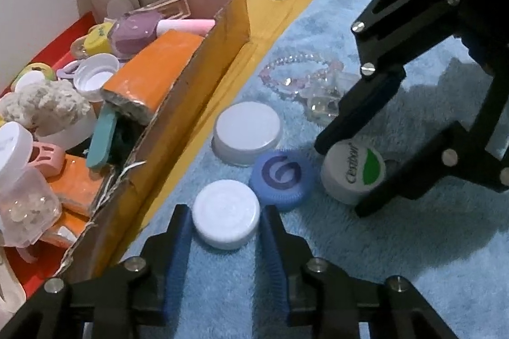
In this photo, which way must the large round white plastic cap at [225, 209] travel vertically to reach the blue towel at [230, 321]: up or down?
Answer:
down
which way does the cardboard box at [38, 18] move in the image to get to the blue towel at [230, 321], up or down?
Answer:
down
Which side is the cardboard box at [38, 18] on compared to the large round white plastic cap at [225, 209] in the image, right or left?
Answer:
left
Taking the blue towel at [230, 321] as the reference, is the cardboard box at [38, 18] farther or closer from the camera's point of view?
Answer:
farther
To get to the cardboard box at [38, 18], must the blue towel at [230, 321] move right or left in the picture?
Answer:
left
